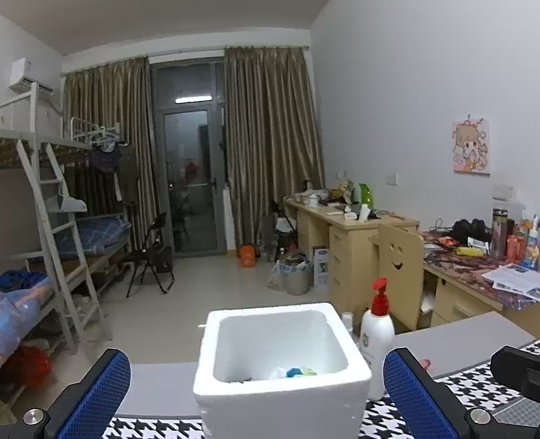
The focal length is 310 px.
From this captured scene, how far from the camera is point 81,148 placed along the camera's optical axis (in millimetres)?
2280

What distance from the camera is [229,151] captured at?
148.34 inches

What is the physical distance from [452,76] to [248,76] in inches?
108.26

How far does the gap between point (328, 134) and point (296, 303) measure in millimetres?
2123

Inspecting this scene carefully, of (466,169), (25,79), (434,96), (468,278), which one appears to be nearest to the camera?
(468,278)

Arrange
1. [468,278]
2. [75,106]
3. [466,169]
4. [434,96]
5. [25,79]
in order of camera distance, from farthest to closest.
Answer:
[75,106] > [25,79] > [434,96] > [466,169] > [468,278]

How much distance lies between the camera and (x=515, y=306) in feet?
2.142

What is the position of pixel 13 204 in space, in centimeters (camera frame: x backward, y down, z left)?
(-224.1, -25.0, 249.4)

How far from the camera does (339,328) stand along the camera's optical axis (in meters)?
0.352

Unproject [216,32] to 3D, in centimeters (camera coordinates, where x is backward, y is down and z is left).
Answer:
(-352.6, -253.2, 67.0)

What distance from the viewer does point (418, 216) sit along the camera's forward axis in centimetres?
199.1

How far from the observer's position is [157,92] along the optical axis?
364.9cm

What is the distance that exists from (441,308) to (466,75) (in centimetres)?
129.0

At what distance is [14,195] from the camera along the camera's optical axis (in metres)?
2.265

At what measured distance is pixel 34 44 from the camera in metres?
2.402

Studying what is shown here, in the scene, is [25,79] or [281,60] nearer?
[25,79]

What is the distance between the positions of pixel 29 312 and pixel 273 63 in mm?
3784

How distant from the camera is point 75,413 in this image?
0.060 m

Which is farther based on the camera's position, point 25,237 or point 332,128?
point 332,128

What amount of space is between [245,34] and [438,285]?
152.31 inches

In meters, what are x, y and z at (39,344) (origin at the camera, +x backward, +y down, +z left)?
(-1.500, 0.783, 1.543)

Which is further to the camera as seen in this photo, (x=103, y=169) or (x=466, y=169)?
(x=103, y=169)

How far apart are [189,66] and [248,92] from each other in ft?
2.964
